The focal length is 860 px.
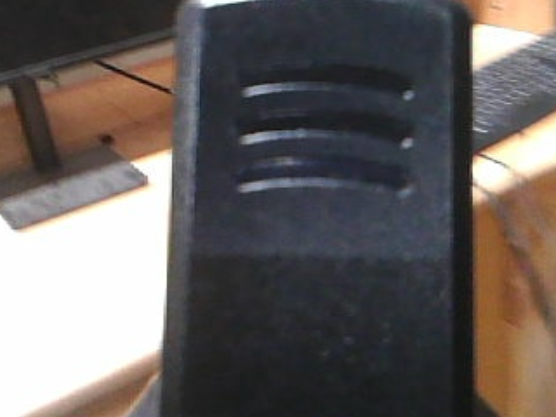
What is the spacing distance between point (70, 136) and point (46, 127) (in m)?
0.117

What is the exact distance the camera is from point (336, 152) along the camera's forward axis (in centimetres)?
9.0

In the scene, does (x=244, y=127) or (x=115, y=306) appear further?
(x=115, y=306)

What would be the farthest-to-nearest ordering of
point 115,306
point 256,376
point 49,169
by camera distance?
1. point 49,169
2. point 115,306
3. point 256,376

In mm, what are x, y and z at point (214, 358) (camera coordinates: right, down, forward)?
(-7, 16, 90)

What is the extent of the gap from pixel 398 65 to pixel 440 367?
3.5 cm

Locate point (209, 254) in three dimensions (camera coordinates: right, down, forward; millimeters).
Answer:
(-7, 5, 90)

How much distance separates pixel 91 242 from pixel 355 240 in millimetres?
868

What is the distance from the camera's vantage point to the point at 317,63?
0.094m

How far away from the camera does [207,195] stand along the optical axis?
9.0 cm

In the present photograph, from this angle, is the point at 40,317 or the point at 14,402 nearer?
the point at 14,402

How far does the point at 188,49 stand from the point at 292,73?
13 millimetres

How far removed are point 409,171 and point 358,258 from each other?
12 millimetres

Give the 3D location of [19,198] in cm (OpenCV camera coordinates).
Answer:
(-31.4, -1.1, 104.8)

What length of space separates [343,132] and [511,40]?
52.45 inches

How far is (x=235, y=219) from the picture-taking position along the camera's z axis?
0.293 feet

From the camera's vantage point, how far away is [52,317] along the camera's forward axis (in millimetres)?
803

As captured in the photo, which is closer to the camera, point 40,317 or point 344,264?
point 344,264

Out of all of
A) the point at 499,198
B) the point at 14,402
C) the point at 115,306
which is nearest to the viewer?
the point at 14,402

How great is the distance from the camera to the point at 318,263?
9.0 centimetres

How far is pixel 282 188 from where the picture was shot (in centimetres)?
8.9

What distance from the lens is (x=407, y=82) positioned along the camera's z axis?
9.9 centimetres

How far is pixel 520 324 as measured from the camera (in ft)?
3.525
